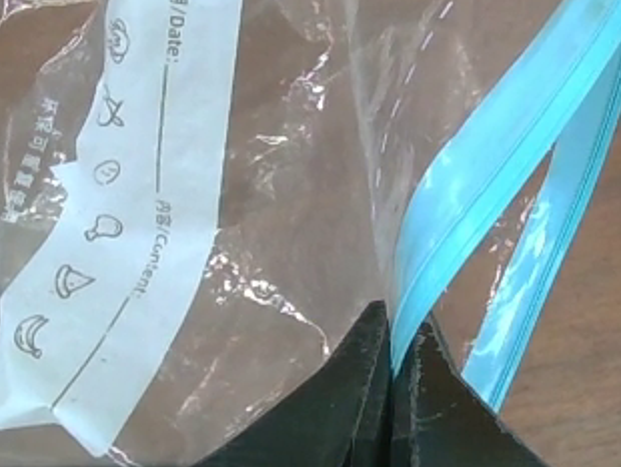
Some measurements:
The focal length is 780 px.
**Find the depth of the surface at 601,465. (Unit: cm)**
Approximately 26.9 centimetres.

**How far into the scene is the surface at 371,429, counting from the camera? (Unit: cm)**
About 9.5 centimetres.

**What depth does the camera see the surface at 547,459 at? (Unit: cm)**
27.2 centimetres, roughly.

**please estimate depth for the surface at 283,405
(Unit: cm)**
Its depth is about 10.0 centimetres.

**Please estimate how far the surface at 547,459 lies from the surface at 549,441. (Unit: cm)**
It's about 0.6 centimetres.

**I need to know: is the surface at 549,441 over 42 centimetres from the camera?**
no

